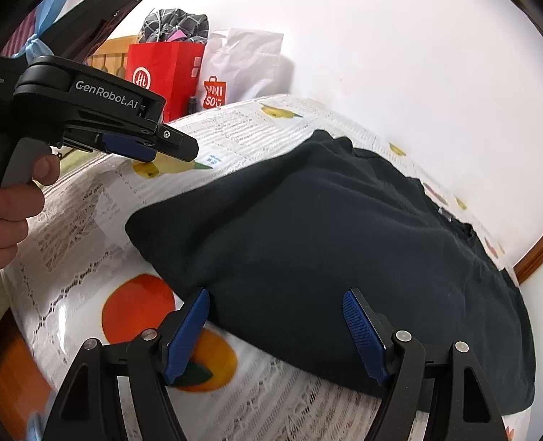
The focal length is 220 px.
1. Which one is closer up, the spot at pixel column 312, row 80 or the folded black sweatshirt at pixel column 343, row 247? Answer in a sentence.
That would be the folded black sweatshirt at pixel column 343, row 247.
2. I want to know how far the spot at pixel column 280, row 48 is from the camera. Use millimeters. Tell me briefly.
Roughly 446 mm.
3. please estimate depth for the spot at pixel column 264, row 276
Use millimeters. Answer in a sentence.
That's 121 mm.
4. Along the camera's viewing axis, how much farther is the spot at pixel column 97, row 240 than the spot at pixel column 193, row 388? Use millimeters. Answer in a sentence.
My estimate is 33 mm.
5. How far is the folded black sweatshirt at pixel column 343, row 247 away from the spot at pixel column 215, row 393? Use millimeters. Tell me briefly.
Straight line: 122 mm.
